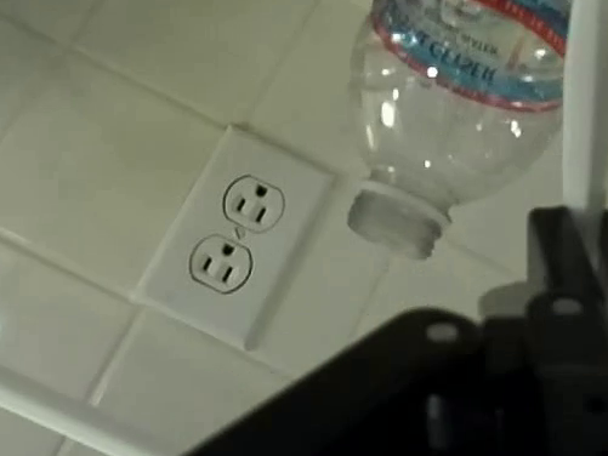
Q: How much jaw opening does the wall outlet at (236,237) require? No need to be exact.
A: Around 7 cm
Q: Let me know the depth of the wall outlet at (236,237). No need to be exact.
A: Around 50 cm
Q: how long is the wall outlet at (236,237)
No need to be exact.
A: Around 11 cm
